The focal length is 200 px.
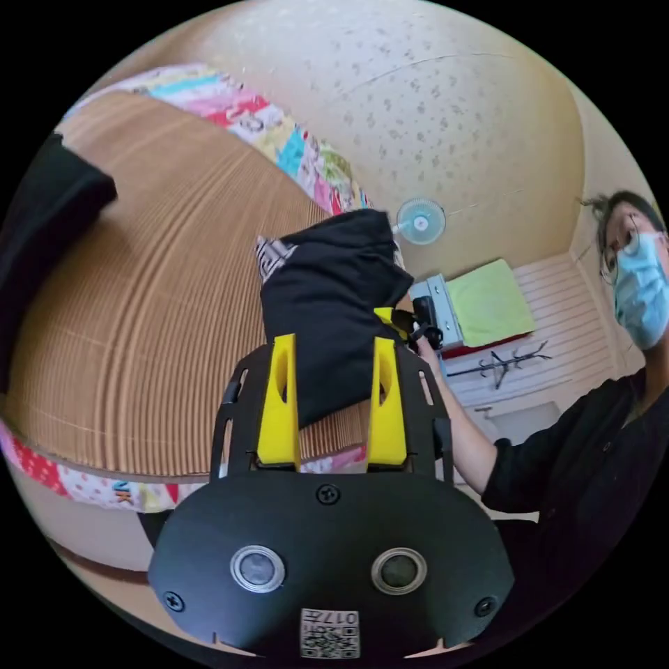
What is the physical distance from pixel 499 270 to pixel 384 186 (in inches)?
67.80

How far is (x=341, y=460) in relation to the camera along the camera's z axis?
0.388m

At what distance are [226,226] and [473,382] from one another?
2.513 metres

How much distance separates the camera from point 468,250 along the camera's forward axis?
1.780 metres

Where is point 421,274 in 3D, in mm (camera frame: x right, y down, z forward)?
(1025, -823, 2187)

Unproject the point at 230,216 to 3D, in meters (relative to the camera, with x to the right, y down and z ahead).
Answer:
(-0.214, -0.252, 0.313)

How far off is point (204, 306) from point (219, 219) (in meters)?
0.188

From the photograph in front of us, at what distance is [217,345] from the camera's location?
0.251 metres

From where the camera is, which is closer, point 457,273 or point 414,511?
point 414,511

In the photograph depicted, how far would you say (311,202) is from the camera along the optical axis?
604mm

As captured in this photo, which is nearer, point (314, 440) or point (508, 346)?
point (314, 440)

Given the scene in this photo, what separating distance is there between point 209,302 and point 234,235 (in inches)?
6.13

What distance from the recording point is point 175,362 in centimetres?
19.9

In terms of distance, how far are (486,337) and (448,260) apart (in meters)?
0.975

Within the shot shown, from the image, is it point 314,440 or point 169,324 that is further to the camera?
point 314,440

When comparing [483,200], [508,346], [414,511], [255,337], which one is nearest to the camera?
[414,511]

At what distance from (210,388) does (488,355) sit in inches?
98.14

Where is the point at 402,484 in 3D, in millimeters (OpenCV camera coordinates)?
(20, 43, 48)

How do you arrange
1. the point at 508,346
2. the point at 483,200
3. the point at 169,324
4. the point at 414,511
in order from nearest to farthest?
the point at 414,511 < the point at 169,324 < the point at 483,200 < the point at 508,346

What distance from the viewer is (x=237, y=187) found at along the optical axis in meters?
0.335

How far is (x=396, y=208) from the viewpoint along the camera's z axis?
1366 mm

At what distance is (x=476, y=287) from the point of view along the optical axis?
6.359ft

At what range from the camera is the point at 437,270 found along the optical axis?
6.944 feet
